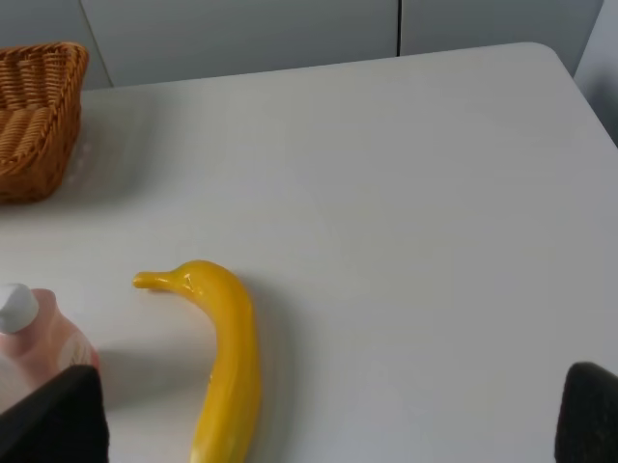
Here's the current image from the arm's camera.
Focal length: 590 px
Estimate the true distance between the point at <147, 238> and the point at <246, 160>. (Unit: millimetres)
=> 124 millimetres
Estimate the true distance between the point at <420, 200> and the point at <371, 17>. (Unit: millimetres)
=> 294 millimetres
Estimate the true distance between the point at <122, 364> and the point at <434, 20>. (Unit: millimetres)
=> 530 millimetres
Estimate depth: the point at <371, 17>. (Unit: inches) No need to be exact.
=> 28 inches
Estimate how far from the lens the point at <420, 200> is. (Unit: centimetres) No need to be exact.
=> 52 centimetres
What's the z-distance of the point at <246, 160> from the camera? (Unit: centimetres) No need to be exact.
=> 56 centimetres
